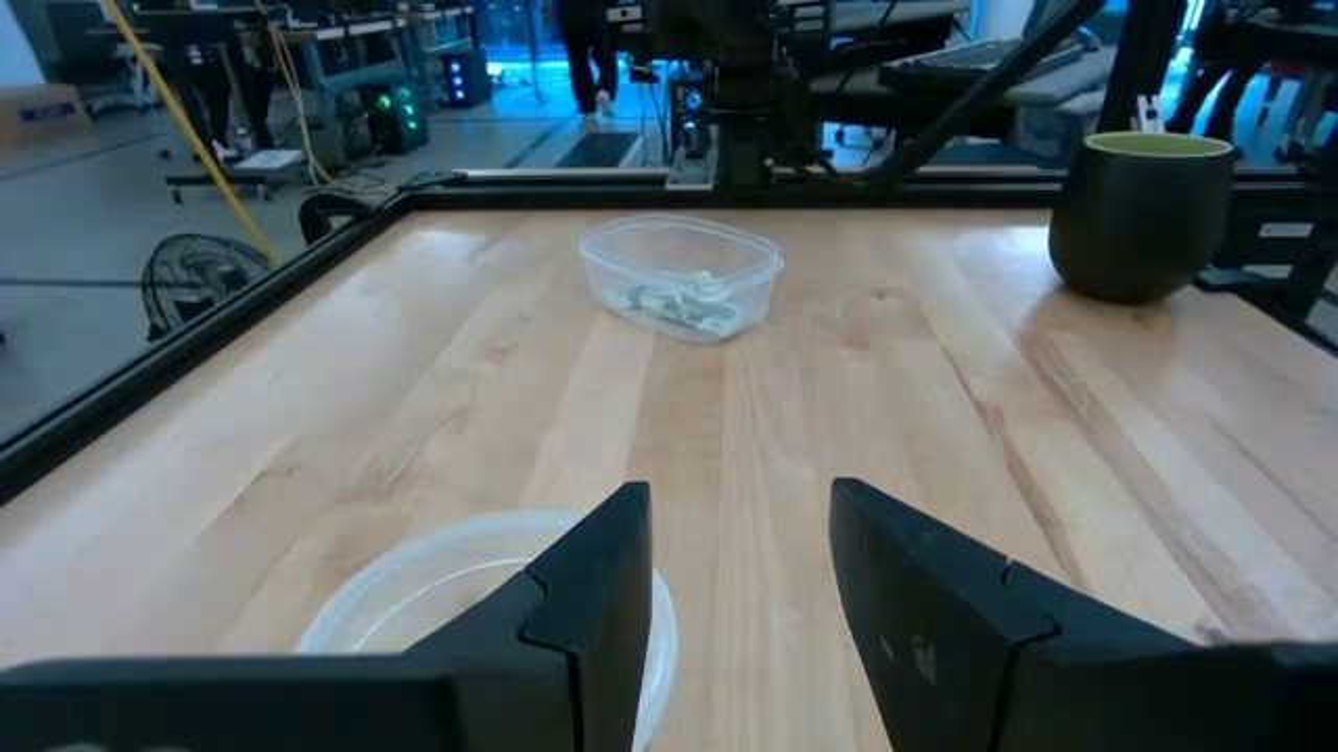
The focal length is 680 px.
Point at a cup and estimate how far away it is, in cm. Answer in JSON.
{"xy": [1140, 212], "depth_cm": 44.5}
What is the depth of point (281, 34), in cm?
413.0
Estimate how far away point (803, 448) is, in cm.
34.4
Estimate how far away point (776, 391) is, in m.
0.392
